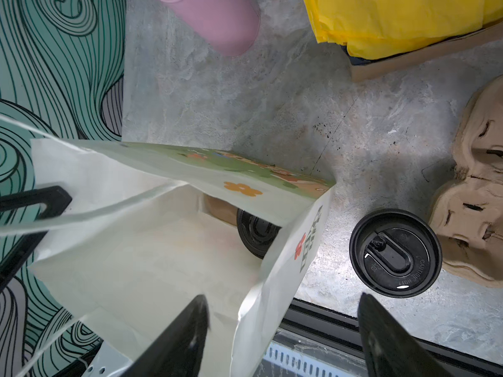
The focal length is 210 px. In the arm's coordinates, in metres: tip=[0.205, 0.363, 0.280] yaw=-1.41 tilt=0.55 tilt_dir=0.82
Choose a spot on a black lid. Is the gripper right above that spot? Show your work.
Black lid: pixel (394, 244)
Spot straight below the gripper: (338, 212)
Error right in the picture ≈ 0.065 m
Error up in the picture ≈ -0.009 m
Picture right, in the arm's axes = (cos(yaw), sin(yaw)) = (cos(-1.41), sin(-1.41)) = (0.160, -0.987)
Picture up, in the arm's axes = (-sin(yaw), cos(yaw)) = (0.987, 0.160)
Move = error right × picture right + error up × picture up = 0.065 × (0.160, -0.987) + (-0.009) × (0.987, 0.160) = (0.002, -0.066) m
Goal = tip + move = (0.205, 0.363) + (0.002, -0.066) = (0.207, 0.297) m
Length of the move = √(0.002² + (-0.066)²) = 0.066 m
Lined up (within 0.02 m)? 0.066 ≥ 0.02, so no
